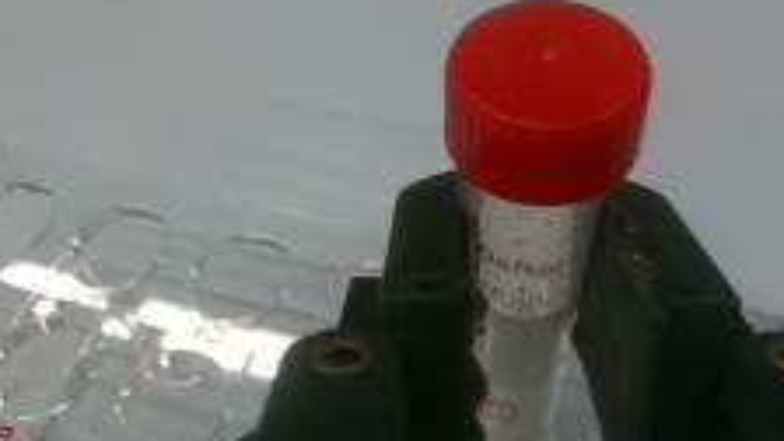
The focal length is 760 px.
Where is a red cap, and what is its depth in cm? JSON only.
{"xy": [547, 64], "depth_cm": 6.6}
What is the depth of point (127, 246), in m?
0.221
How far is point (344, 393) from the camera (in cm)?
6.4
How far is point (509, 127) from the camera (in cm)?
6.3
